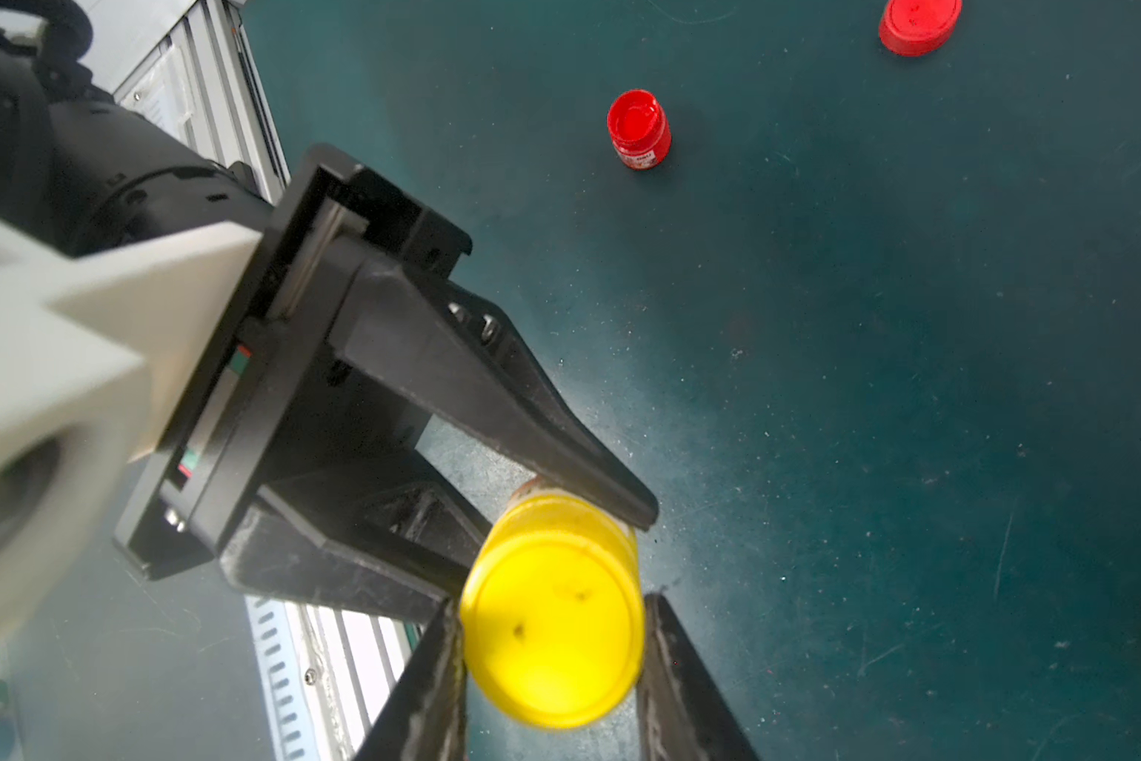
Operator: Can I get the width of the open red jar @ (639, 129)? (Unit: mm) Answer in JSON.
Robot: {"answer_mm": 33}
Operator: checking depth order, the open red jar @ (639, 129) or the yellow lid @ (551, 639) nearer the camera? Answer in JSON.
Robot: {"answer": "yellow lid"}
